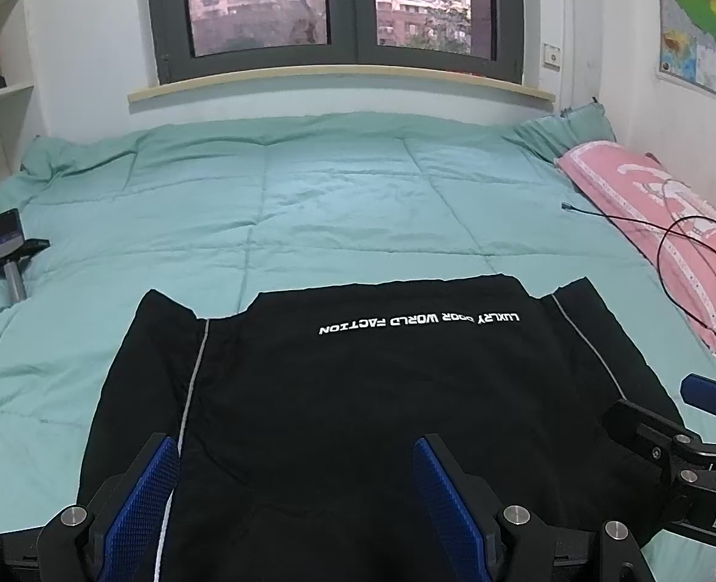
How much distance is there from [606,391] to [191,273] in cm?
53.9

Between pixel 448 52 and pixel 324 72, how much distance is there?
459 millimetres

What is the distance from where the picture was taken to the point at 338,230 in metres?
0.617

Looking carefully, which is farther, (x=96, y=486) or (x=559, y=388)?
(x=559, y=388)

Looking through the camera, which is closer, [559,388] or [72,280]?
[559,388]

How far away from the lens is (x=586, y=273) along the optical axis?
1.924 ft

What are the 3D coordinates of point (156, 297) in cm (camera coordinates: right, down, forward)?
(-18.3, 0.2, 30.9)

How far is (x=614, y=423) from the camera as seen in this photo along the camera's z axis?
0.140 metres

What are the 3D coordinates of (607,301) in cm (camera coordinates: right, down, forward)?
(41.9, 0.3, 52.6)

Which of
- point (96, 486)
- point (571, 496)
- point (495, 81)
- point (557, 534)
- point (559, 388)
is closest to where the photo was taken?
point (557, 534)

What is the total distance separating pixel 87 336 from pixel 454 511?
1.541 feet

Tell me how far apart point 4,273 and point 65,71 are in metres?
0.752

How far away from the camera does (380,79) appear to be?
1012 millimetres

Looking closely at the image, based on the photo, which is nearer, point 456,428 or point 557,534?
point 557,534

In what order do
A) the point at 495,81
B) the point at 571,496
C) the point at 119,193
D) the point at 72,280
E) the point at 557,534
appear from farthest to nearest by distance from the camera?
1. the point at 495,81
2. the point at 119,193
3. the point at 72,280
4. the point at 571,496
5. the point at 557,534

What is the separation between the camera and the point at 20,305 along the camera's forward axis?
1.390 feet

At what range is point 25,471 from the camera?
0.712 feet

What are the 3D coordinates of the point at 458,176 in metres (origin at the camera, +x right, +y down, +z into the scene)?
(0.250, -0.281, 0.866)

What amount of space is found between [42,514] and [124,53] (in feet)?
3.852

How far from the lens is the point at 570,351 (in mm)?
336

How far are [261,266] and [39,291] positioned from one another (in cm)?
39.1

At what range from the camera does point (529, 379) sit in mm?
271

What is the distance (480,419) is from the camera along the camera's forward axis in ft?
0.782
